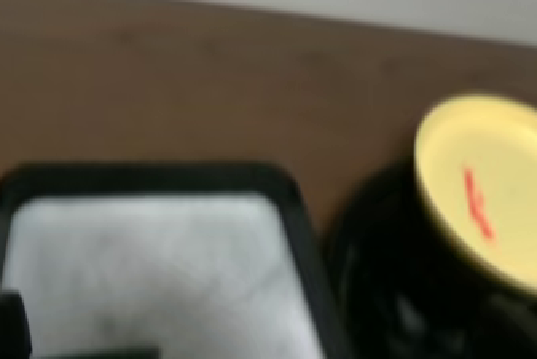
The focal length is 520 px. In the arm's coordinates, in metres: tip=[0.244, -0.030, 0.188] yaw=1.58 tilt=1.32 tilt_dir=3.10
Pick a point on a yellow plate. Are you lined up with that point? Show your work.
Yellow plate: pixel (528, 201)
Spot straight below the gripper: below the image
Offset right in the image ≈ 0.261 m
Offset up in the image ≈ 0.229 m
Image right, in the arm's axes = (cos(yaw), sin(yaw)) = (cos(1.58), sin(1.58)) = (-0.009, 1.000)
Image up, in the arm's axes = (-sin(yaw), cos(yaw)) = (-1.000, -0.009)
Move = offset right · image right + offset up · image up = 0.261 · (-0.009, 1.000) + 0.229 · (-1.000, -0.009) = (-0.231, 0.259) m
Target = tip + move = (0.244, -0.030) + (-0.231, 0.259) = (0.013, 0.229) m
Distance to move = √((-0.231)² + 0.259²) = 0.347 m
Lined up (within 0.02 m)? 0.347 ≥ 0.02, so no
